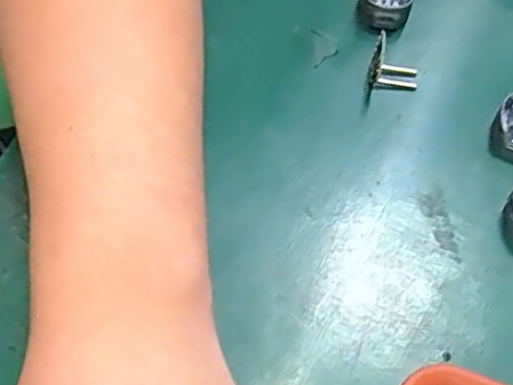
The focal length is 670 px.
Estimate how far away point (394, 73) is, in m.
0.29
